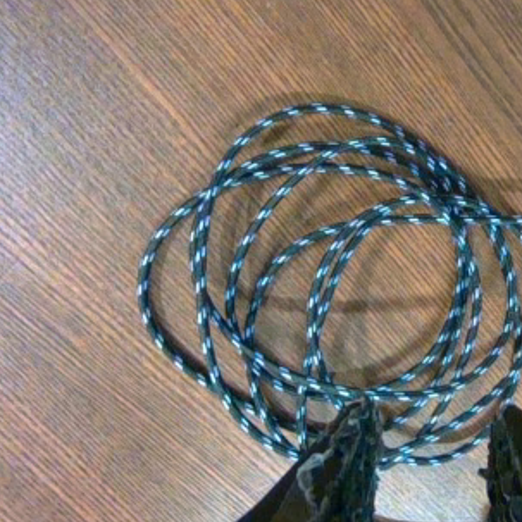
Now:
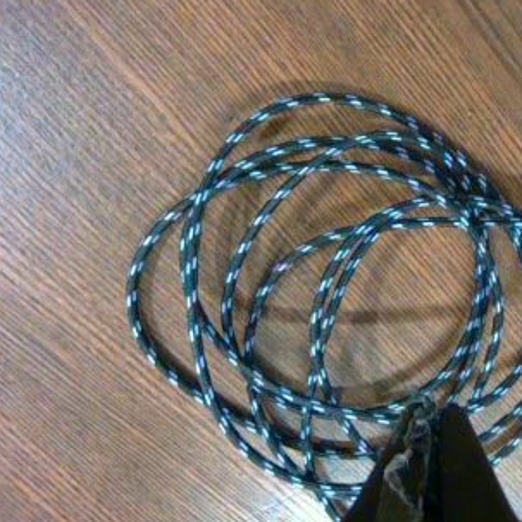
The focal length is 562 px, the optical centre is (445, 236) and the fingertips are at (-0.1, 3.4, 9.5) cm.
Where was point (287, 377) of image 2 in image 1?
[284, 361]
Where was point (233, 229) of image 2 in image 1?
[237, 225]
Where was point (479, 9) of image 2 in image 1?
[458, 33]
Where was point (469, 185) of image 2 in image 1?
[450, 186]
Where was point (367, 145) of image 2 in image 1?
[359, 149]
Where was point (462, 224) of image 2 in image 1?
[444, 220]
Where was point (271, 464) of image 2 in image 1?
[268, 443]
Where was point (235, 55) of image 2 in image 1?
[242, 70]
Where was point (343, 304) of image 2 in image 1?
[336, 293]
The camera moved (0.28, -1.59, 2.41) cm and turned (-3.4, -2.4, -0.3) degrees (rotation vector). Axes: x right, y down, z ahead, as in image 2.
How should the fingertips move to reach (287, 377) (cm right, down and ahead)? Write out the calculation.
Match in image 1: (284, 361)
Lens distortion: small
Corrected for the turn = (284, 361) rotated by (3.4, 2.4, 0.3) degrees = (310, 324)
Parallax in y = 324 - 377 = -53 px
Pixels from centre = 324 - 236 = 88 px
Depth = (focal length * move down - pixels from centre * move ahead) / parallax = (562 * (-1.59) - 88 * 2.41) / (-53) = (-893.58 - 212.08) / (-53) = -1105.66 / (-53) = 20.9 cm
Right of the camera = (x - centre x) * depth / focal length = (287 - 445) * 20.9 / 562 = -5.9 cm
Down from the camera = (y - centre y) * depth / focal length = (377 - 236) * 20.9 / 562 = 5.2 cm
Offset = (right, down, depth) - fingertips = (-5.9, 5.2, 20.9) - (-0.1, 3.4, 9.5) = (-5.8, 1.8, 11.4) cm
Would closing now pinch that exact spot? no
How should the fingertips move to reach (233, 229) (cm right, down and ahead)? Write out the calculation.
Match in image 1: (237, 225)
Lens distortion: small
Corrected for the turn = (237, 225) rotated by (3.4, 2.4, 0.3) degrees = (263, 191)
Parallax in y = 191 - 229 = -38 px
Pixels from centre = 191 - 236 = -45 px
Depth = (focal length * move down - pixels from centre * move ahead) / parallax = (562 * (-1.59) - (-45) * 2.41) / (-38) = (-893.58 - (-108.45)) / (-38) = -785.13 / (-38) = 20.7 cm
Right of the camera = (x - centre x) * depth / focal length = (233 - 445) * 20.7 / 562 = -7.8 cm
Down from the camera = (y - centre y) * depth / focal length = (229 - 236) * 20.7 / 562 = -0.3 cm
Offset = (right, down, depth) - fingertips = (-7.8, -0.3, 20.7) - (-0.1, 3.4, 9.5) = (-7.7, -3.7, 11.2) cm
Would closing now pinch that exact spot? no
